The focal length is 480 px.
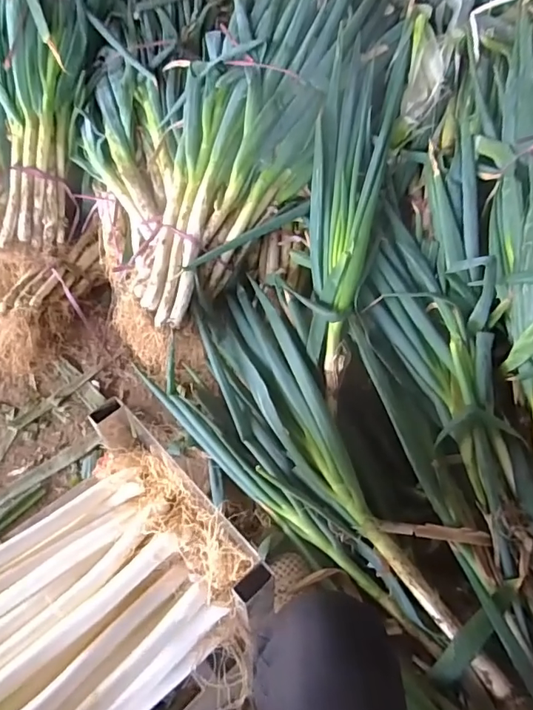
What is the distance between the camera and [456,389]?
833 mm

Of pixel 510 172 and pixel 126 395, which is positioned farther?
pixel 126 395

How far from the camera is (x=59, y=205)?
117.5 centimetres

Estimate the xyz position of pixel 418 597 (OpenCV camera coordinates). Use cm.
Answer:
(23.8, 37.9, 74.2)

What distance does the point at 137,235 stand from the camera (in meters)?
1.037

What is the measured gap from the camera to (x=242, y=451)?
0.942 meters

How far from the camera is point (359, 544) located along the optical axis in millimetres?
817

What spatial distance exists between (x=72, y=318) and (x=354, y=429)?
0.720 m

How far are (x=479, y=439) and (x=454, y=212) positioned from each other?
41.8cm

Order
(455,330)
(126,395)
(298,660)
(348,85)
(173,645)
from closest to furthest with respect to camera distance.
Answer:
(298,660) → (173,645) → (455,330) → (348,85) → (126,395)

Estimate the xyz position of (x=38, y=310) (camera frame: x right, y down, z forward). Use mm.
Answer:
(-521, -103, 1087)

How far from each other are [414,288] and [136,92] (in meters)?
0.729

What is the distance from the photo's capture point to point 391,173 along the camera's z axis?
98.3 centimetres

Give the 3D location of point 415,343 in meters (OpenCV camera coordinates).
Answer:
(0.277, -0.021, 0.884)

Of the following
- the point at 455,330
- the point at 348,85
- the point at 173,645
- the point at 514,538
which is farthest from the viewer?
the point at 348,85

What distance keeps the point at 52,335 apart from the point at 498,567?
102.4 centimetres

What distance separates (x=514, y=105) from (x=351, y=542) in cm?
80.7

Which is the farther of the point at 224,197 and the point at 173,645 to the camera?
the point at 224,197

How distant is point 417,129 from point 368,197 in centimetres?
20.8

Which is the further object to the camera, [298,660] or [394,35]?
[394,35]

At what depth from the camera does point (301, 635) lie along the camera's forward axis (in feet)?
1.140

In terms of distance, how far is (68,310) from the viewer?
44.93 inches

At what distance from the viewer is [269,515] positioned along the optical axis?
0.875 m
